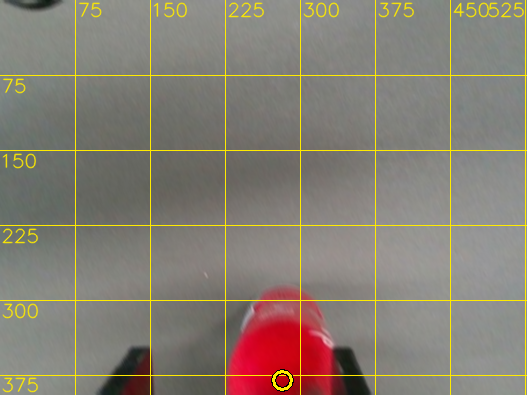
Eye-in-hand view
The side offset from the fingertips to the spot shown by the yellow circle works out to 1.6 cm to the right.
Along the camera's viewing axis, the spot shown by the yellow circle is 15.8 cm out.
